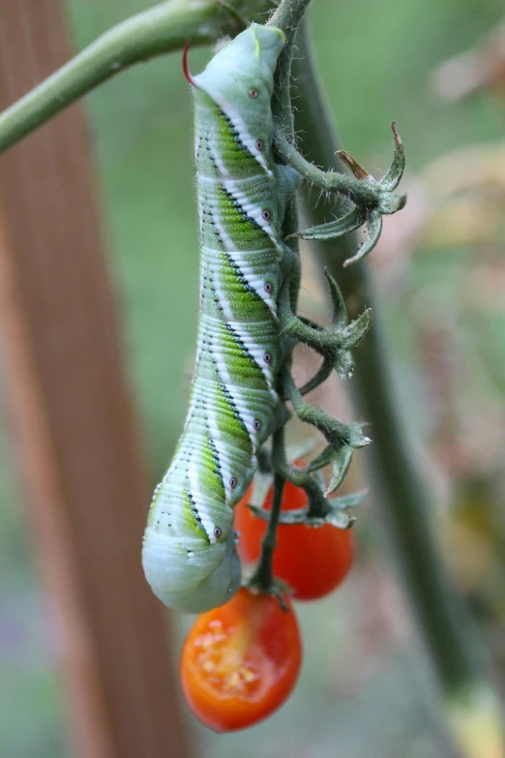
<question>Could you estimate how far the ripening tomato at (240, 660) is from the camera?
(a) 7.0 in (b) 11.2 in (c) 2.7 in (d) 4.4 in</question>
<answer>a</answer>
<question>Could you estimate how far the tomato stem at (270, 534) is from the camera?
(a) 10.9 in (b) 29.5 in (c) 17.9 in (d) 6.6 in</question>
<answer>d</answer>
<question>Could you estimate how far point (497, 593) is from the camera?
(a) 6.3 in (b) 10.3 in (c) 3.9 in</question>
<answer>b</answer>
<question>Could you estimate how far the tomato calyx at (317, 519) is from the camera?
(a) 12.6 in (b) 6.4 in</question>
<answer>b</answer>
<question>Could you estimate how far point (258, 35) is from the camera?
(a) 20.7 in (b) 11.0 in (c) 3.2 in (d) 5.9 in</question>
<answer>d</answer>
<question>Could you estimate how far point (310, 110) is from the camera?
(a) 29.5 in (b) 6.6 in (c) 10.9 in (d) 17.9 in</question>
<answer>b</answer>
